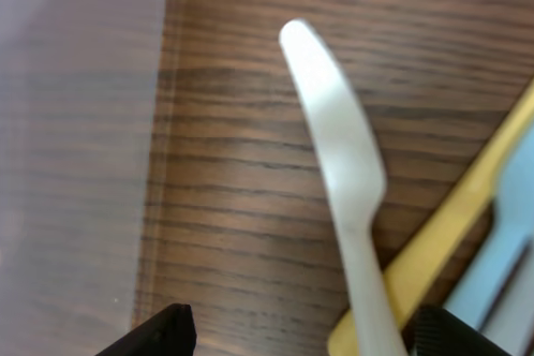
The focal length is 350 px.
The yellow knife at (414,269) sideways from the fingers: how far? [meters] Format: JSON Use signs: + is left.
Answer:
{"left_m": -0.045}
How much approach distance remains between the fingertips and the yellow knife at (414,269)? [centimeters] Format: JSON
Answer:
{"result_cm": 4.2}
